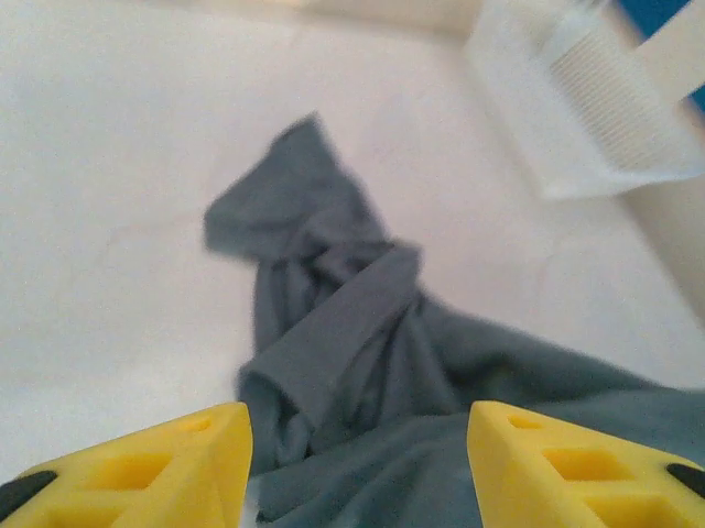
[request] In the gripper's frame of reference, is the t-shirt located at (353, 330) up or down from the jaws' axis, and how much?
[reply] Down 124 mm.
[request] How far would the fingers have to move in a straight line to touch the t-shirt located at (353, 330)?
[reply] Approximately 249 mm.
